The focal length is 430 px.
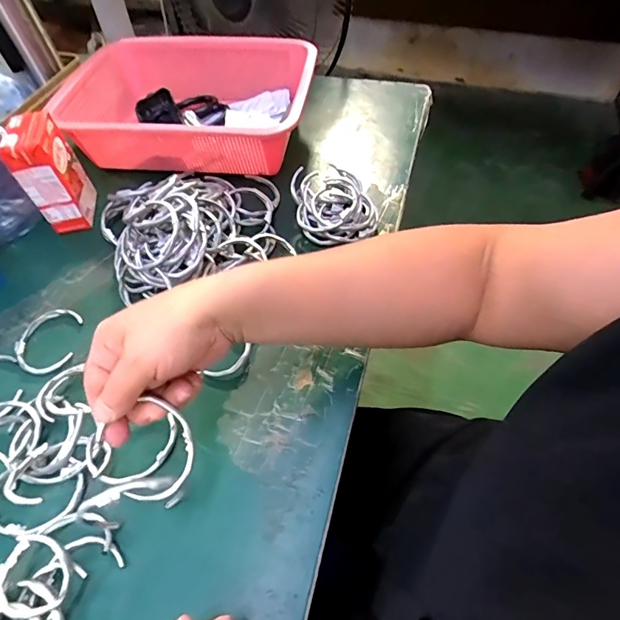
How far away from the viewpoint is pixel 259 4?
2.211 feet

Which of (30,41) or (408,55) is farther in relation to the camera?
(408,55)

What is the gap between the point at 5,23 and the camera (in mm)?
532

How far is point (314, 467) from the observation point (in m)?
0.320

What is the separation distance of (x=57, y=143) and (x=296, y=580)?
0.467m

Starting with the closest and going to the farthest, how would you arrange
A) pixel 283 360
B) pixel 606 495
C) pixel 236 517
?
pixel 606 495
pixel 236 517
pixel 283 360

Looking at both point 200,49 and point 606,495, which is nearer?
point 606,495

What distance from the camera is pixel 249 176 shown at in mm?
509

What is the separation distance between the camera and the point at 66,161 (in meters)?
0.455

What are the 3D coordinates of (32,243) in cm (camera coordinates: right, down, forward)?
(-31.3, -7.5, 48.0)

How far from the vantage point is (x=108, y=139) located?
19.07 inches

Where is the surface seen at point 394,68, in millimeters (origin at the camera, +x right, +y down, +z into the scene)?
(375, -1073, 1888)

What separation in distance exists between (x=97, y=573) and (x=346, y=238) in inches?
13.71

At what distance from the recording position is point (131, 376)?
25.3 cm

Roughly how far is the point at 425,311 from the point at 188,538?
23.4 centimetres

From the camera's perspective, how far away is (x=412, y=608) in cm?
24.5

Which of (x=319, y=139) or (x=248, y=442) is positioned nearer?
(x=248, y=442)

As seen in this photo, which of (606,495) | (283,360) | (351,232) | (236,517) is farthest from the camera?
(351,232)

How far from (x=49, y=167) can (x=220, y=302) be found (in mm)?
287

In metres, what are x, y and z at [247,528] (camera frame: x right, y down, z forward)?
(-0.044, 0.153, 0.299)

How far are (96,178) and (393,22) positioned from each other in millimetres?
1648

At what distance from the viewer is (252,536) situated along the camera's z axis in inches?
11.66

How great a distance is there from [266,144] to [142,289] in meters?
0.207
